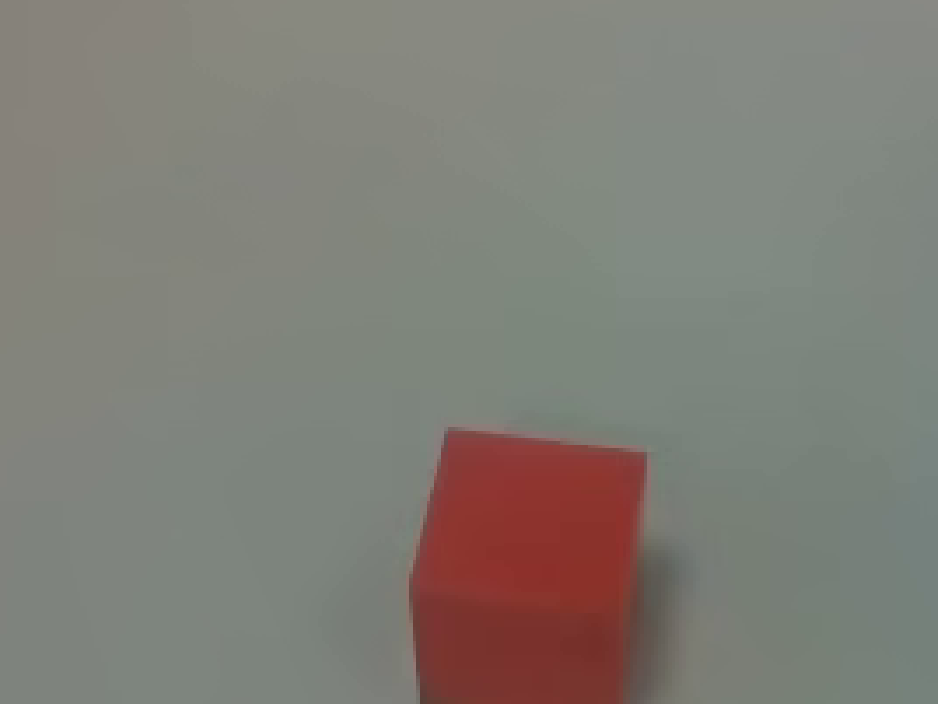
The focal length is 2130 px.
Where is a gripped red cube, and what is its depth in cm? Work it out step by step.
Location: (526, 565)
Edge pixels: (416, 567), (635, 587)
Size in the image = √((635 − 416)² + (587 − 567)²) = 220 px
Physical size ≈ 4.0 cm
Depth = focal length × physical size ÷ size in the image = 2130 × 4.0 ÷ 220 = 38.7 cm
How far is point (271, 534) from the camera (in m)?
0.45
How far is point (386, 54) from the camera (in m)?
0.55
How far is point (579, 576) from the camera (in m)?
0.38
